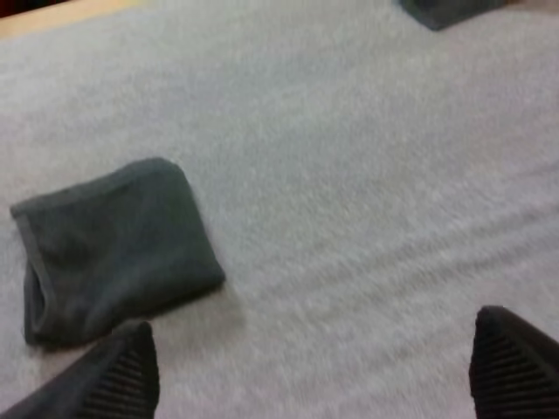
What's nearer the camera in this picture, the spot at (149, 79) or the spot at (131, 250)?
A: the spot at (131, 250) B: the spot at (149, 79)
A
What's the straight distance from the spot at (149, 79) over to the spot at (268, 161)?
A: 4.5 centimetres B: 37.6 centimetres C: 9.1 centimetres D: 18.5 centimetres
D
depth of the spot at (521, 236)
A: 22.7 centimetres B: 41.9 centimetres
B
Say how far the spot at (16, 75) is from the spot at (224, 264).
A: 123.8 centimetres B: 19.8 centimetres C: 36.4 centimetres D: 67.2 centimetres
C
Not the pixel distance, the real one: how far is the spot at (131, 250) from the spot at (11, 335)?
A: 2.8 centimetres B: 4.4 centimetres C: 10.8 centimetres D: 6.9 centimetres
C
